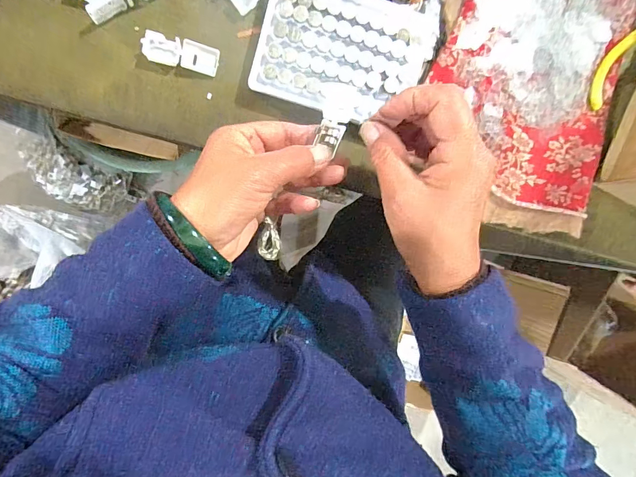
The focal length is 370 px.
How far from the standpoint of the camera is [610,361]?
3.574 ft

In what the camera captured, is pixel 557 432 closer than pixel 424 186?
No

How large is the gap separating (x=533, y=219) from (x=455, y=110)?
6.97 inches

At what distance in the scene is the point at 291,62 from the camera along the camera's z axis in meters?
0.291

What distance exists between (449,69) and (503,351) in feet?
0.734

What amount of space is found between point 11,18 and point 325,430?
1.260 ft

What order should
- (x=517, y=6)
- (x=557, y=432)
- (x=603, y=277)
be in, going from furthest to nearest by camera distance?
(x=603, y=277)
(x=517, y=6)
(x=557, y=432)

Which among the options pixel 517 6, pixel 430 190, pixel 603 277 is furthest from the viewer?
pixel 603 277

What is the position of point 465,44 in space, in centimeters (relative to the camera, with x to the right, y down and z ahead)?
(11.9, -15.8, 32.1)

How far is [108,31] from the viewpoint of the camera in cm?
27.2

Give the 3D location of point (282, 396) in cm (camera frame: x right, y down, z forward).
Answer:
(-3.0, 12.8, 29.3)

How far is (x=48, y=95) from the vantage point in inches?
10.51

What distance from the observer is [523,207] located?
1.121 feet

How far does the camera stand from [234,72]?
11.66 inches

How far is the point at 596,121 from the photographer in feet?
1.144

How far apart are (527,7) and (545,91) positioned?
0.069 m

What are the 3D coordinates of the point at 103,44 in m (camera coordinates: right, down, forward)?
(-0.164, -0.147, 0.273)

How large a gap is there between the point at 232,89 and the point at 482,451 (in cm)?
32.9

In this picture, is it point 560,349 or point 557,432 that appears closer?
point 557,432

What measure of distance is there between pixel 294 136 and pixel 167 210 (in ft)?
0.353

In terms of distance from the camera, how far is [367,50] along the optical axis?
299mm

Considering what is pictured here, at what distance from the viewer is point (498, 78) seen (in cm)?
32.9

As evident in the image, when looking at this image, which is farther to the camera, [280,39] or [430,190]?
[280,39]
